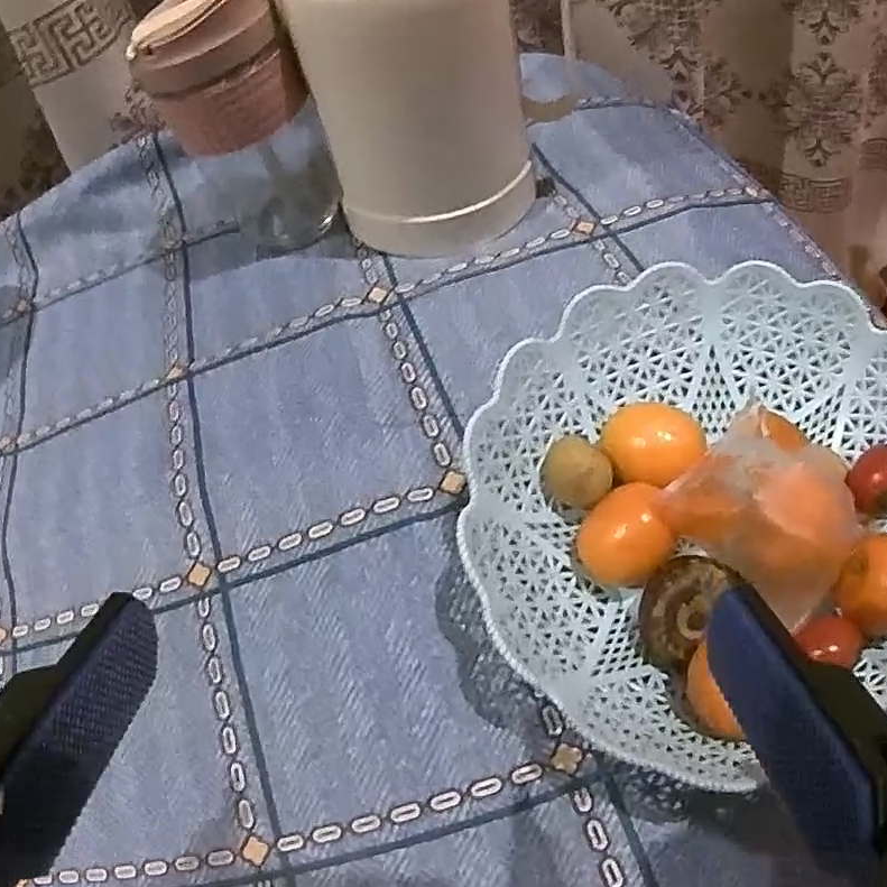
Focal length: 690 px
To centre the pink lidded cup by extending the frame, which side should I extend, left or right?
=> left
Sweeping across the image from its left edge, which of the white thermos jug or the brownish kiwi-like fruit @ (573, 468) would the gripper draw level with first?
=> the white thermos jug
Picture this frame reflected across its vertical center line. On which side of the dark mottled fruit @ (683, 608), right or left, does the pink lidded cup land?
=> right
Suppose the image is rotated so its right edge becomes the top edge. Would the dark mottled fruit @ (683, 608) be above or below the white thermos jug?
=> above
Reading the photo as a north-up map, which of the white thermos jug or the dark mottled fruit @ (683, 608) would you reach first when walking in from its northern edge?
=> the white thermos jug
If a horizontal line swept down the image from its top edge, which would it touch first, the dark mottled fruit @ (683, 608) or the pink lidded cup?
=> the pink lidded cup
